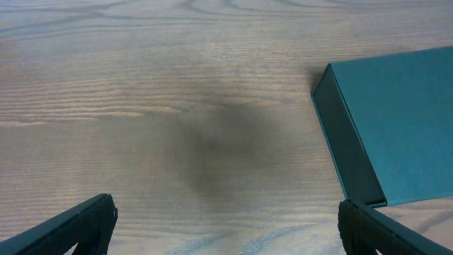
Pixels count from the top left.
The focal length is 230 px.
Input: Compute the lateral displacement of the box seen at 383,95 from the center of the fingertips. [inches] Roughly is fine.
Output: 7in right
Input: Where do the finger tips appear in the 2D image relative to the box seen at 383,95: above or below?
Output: below
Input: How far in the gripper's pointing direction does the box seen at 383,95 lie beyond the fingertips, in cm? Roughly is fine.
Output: roughly 19cm
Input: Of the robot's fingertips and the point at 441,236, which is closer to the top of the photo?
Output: the robot's fingertips
